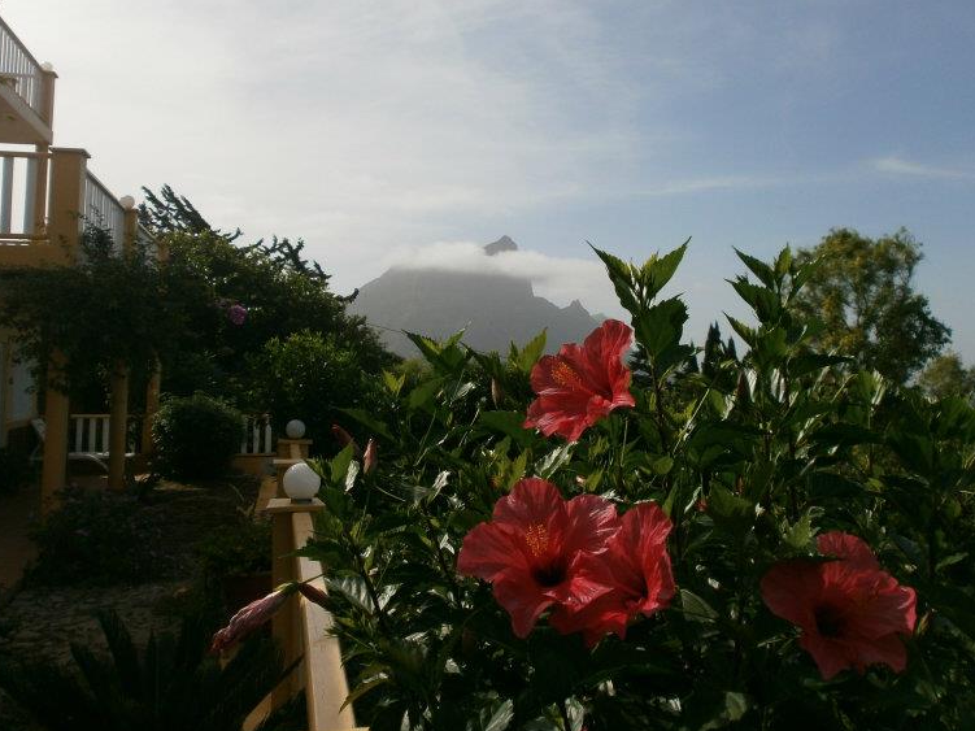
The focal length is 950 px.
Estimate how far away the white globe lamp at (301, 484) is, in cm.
379.9
